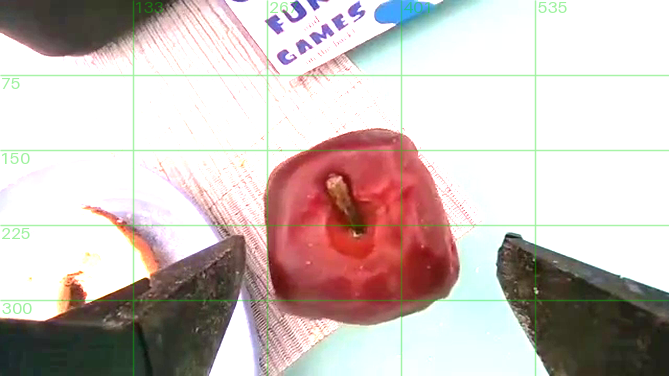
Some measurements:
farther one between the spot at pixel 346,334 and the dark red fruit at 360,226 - the spot at pixel 346,334
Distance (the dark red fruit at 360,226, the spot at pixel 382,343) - 8.3 cm
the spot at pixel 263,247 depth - 16.7 cm
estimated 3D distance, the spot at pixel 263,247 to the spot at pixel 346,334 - 5.7 cm
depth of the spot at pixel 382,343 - 14.6 cm
